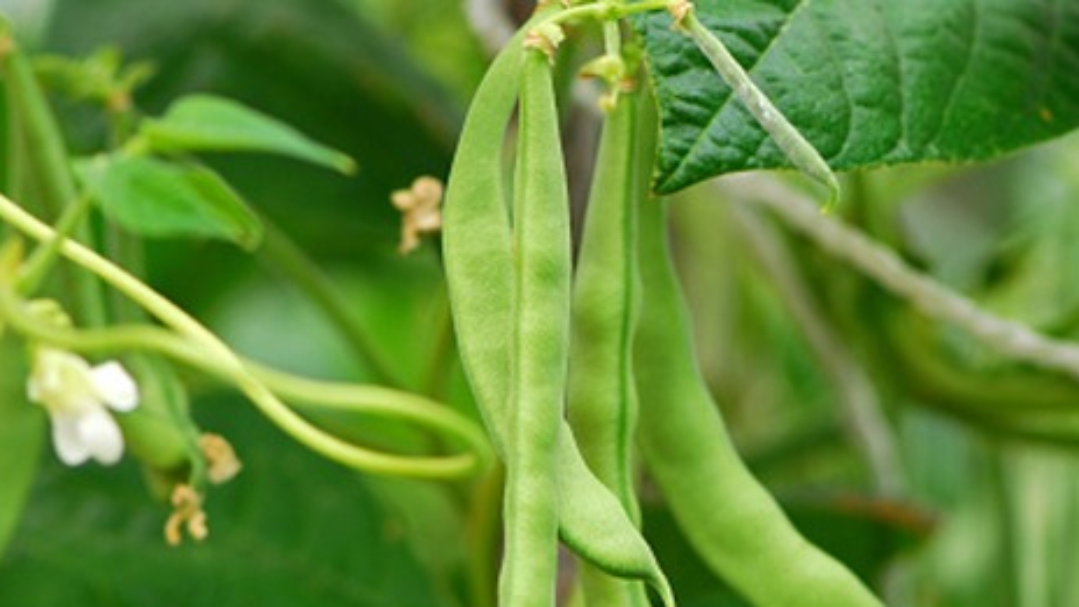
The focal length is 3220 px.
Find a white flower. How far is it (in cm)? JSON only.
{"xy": [82, 403], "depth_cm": 52.2}
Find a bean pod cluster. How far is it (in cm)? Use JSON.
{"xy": [582, 475], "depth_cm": 48.3}
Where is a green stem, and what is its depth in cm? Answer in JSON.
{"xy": [122, 282], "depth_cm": 52.7}
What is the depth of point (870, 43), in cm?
50.7
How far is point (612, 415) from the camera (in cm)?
49.9
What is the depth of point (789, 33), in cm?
49.7
